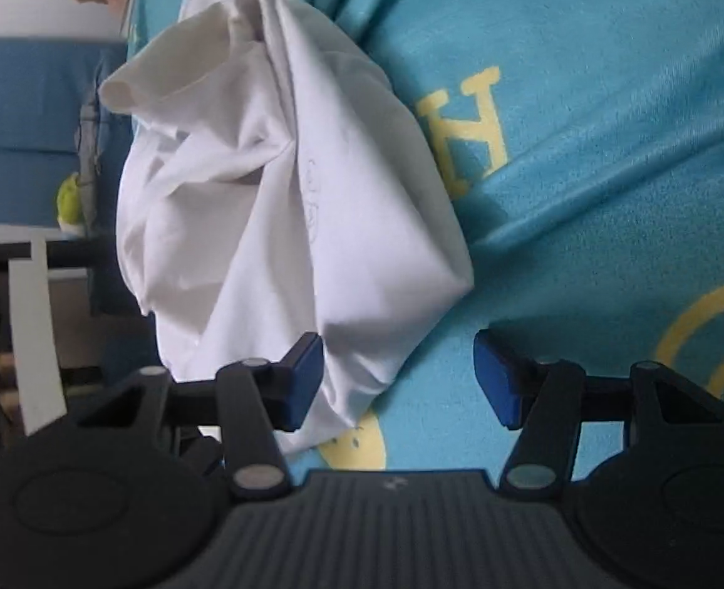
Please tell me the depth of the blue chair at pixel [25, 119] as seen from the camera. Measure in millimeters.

1106 mm

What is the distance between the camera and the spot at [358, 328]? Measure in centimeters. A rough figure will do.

16 cm

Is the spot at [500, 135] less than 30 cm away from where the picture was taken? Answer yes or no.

Yes

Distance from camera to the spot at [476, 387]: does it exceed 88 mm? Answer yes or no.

Yes

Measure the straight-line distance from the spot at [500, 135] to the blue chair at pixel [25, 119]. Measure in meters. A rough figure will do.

1.54 m

